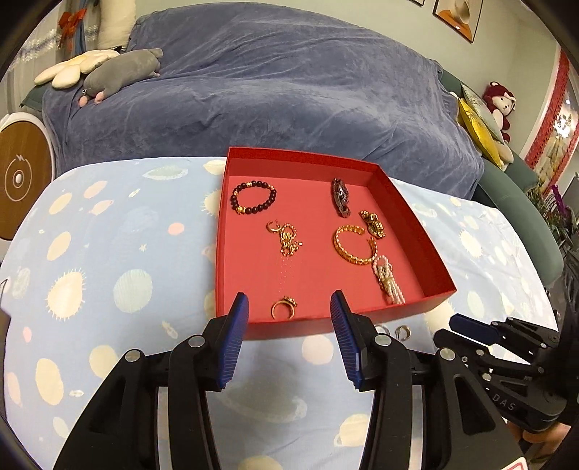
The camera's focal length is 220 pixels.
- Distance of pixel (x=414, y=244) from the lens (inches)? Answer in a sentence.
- The range from the camera to pixel (x=414, y=244) is 10.4 inches.
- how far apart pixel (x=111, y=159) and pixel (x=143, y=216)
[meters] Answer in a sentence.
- In the real scene, pixel (x=111, y=159) and pixel (x=143, y=216) are separated by 0.706 meters, point to point.
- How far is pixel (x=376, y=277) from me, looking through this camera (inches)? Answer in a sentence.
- Along the camera's viewing axis, pixel (x=376, y=277) is 9.8 inches out.
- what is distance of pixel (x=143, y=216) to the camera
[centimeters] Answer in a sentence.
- Seen from the camera, pixel (x=143, y=216) lies at a depth of 23.8 centimeters.
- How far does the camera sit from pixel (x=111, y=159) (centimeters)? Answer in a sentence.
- Seen from the camera, pixel (x=111, y=159) lies at a depth of 62.2 centimeters.
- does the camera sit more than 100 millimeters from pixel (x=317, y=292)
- yes
